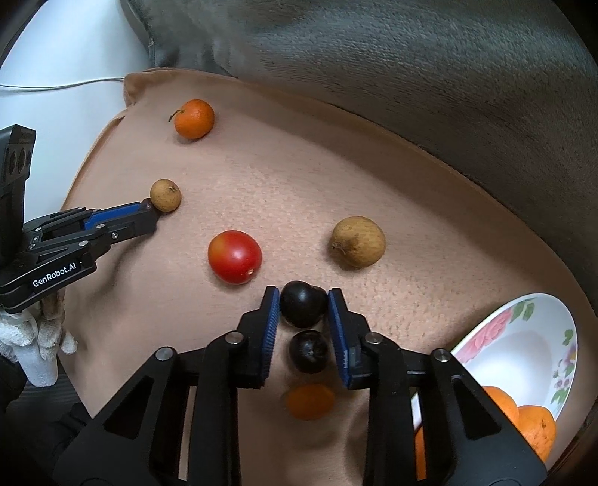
Sweeping your eyes right to left across the picture, which one do you see second, the red tomato near 234,257 or the larger-looking longan? the red tomato
If I nudge the red tomato near 234,257 away from the larger-looking longan, which way does it travel in the photo, right or left? left
With scissors working down from the picture's top, which of the small orange fruit near 310,402 or the red tomato near 234,257 do they reach first? the red tomato
If a banner gradually covered the image from the top down, which of the red tomato near 234,257 or the small orange fruit near 310,402 would be hidden first? the red tomato
